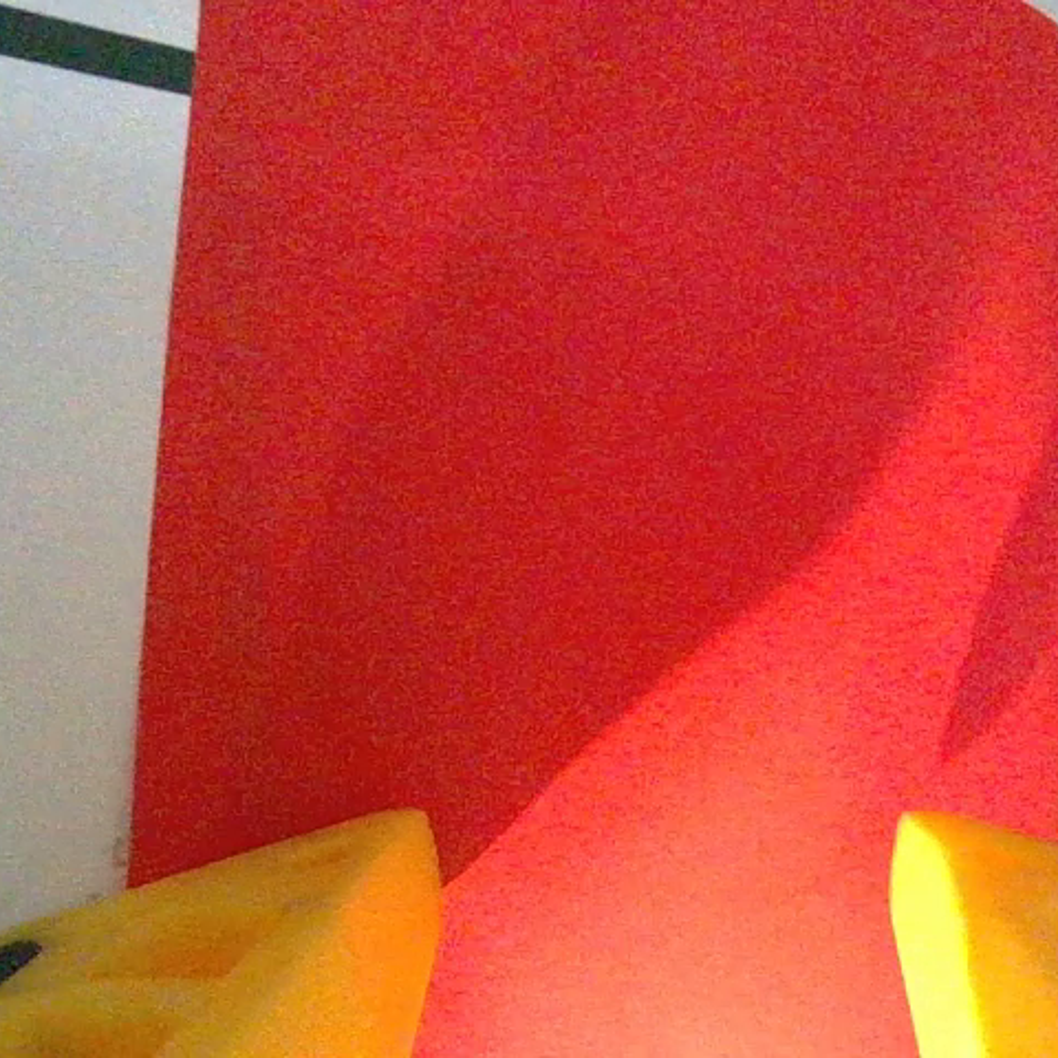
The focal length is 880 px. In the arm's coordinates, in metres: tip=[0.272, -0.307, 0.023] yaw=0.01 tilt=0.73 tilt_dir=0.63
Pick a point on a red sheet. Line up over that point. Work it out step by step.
Red sheet: at (677, 384)
Spot straight below the gripper: (615, 826)
Offset right in the image ≈ 0.010 m
Offset up in the image ≈ 0.051 m
Image right, in the arm's axes = (cos(yaw), sin(yaw)) = (cos(0.01), sin(0.01)) = (1.000, 0.010)
Image up, in the arm's axes = (-sin(yaw), cos(yaw)) = (-0.010, 1.000)
Move = offset right × image right + offset up × image up = 0.010 × (1.000, 0.010) + 0.051 × (-0.010, 1.000) = (0.009, 0.051) m
New position = tip + move = (0.272, -0.307) + (0.009, 0.051) = (0.281, -0.256) m
Length of the move = √(0.009² + 0.051²) = 0.052 m
Lined up to begin with (within 0.02 m)? 0.052 ≥ 0.02, so no
